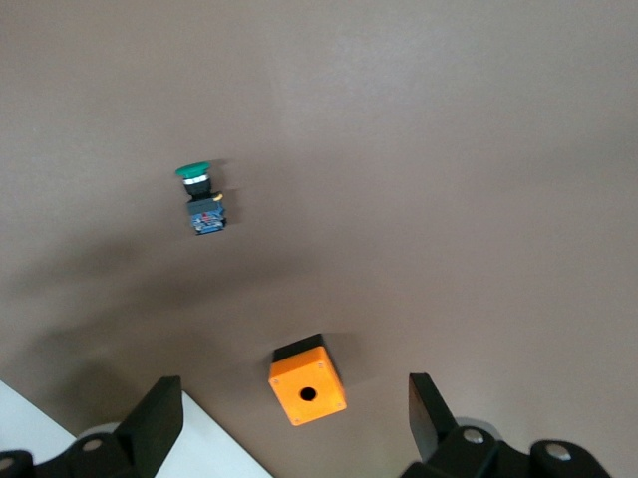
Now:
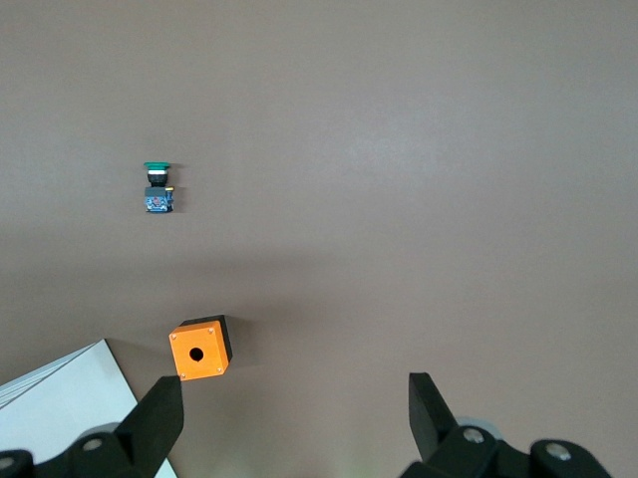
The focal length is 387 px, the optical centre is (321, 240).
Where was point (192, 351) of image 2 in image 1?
[303, 391]
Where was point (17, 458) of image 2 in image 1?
on the gripper
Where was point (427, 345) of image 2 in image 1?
[574, 314]
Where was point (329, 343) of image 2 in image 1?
[455, 337]
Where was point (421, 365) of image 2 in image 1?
[568, 339]
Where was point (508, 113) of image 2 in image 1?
out of view
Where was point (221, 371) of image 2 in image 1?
[343, 406]
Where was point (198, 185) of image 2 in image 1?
[253, 183]
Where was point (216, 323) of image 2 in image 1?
[321, 351]
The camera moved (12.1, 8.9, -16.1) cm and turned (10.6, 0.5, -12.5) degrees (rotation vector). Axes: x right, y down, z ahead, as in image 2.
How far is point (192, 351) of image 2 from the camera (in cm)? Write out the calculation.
Match in image 1: (303, 391)
Lens distortion: small
Without the rotation = (303, 391) rotated by (-10.6, -0.5, 12.5) degrees = (254, 472)
Disparity in y = 472 - 351 = 121 px
Pixels from centre = 472 - 240 = 232 px
Depth = (focal length · move down - pixels from centre · move ahead) / disparity = (387 · 8.9 - 232 · (-16.1)) / 121 = (3444.3 - (-3735.2)) / 121 = 7179.5 / 121 = 59.3 cm
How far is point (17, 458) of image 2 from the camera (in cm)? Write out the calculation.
Match in image 1: it moves with the camera, so can't triangulate
Depth ≈ 9.7 cm
